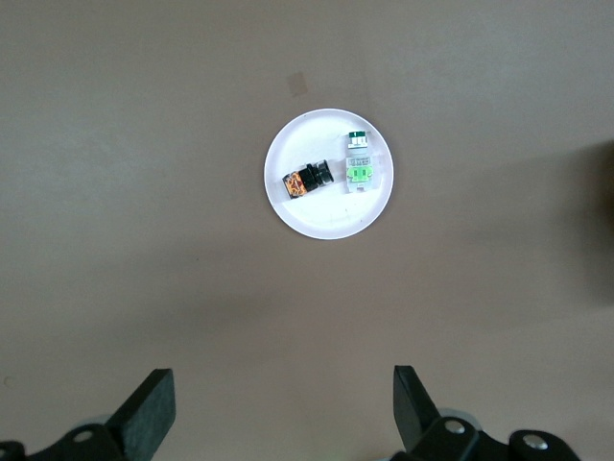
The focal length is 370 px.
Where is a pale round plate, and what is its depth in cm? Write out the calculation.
Location: (329, 213)
Edges: (328, 109), (328, 238)
Size in pixels = 238 - 109 = 129 px
Physical size ~ 18.6 cm
Depth = focal length * physical size / size in pixels = 370 * 18.6 / 129 = 53.3 cm
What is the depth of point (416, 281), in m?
0.580
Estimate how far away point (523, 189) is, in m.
0.547
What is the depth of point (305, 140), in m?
0.537
